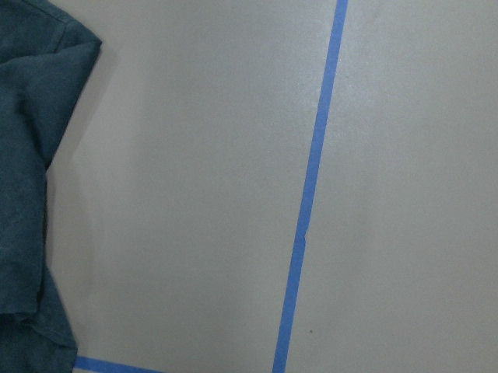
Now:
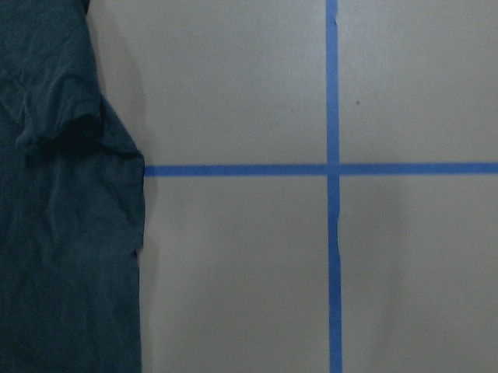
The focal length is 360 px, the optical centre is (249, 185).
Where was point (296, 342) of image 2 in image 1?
out of view
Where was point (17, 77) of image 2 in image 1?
out of view
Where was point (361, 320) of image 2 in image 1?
out of view
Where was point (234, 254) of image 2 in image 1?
out of view
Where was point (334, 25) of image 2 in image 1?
[297, 271]
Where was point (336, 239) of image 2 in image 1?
out of view
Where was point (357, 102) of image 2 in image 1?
[303, 362]
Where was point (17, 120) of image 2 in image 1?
out of view
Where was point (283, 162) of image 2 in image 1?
out of view
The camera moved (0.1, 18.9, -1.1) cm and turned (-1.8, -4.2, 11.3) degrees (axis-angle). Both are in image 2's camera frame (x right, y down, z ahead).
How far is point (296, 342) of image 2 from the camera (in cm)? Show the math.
In image 1: out of view, so can't triangulate
Estimated depth ~ 28.5 cm
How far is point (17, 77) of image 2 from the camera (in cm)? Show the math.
In image 1: out of view, so can't triangulate
Estimated depth ~ 32.5 cm
